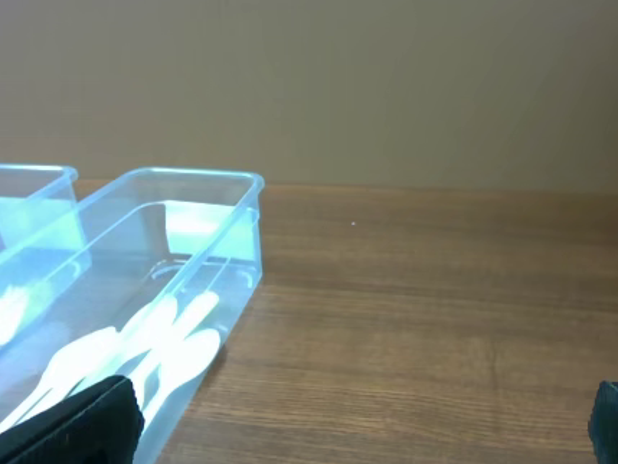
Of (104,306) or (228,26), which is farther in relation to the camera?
(228,26)

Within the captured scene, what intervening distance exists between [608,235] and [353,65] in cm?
35.3

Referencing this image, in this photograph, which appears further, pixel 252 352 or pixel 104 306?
pixel 104 306

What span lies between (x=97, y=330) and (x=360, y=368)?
0.726 feet

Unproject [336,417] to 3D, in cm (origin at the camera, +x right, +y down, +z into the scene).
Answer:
(1.9, 12.4, 31.2)

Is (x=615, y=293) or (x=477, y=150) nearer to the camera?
(x=615, y=293)

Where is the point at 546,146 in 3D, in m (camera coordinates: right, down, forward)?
(0.299, -0.108, 0.556)

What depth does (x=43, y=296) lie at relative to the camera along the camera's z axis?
1.287 feet

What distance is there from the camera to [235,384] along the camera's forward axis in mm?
345

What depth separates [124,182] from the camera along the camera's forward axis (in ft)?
1.43

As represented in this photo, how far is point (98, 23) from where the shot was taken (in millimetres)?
592

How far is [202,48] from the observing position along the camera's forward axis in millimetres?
581

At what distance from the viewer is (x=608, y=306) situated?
0.39 m

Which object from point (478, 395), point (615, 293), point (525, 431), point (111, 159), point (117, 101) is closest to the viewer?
point (525, 431)

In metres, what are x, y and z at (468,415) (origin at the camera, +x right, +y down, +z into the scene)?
(0.107, 0.123, 0.302)

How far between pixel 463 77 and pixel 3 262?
0.48 meters

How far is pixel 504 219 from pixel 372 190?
17.6cm

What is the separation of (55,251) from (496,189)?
0.50 metres

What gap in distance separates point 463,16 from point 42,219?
462 millimetres

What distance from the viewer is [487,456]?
0.904 feet

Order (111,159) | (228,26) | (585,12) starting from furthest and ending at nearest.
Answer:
(111,159) > (228,26) > (585,12)

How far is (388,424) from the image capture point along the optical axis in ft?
0.99

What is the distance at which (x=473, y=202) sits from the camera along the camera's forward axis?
574 millimetres
